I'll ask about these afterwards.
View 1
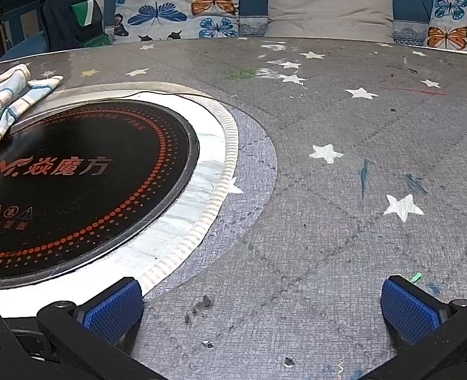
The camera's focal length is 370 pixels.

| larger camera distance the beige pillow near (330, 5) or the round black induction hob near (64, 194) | the beige pillow |
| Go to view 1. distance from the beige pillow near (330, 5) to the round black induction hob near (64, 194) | 1637 mm |
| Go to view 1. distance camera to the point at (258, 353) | 128 mm |
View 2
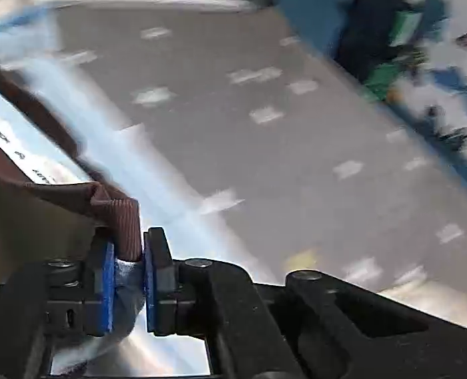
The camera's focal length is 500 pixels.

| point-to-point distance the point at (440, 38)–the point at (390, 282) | 1555 mm |
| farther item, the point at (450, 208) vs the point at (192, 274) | the point at (450, 208) |
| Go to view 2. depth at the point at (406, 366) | 66 mm |
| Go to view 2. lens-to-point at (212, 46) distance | 579 mm |
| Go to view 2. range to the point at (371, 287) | 392 mm |
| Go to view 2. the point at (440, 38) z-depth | 1685 mm |
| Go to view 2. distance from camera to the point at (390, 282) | 410 mm |
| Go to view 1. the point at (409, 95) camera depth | 312 mm |
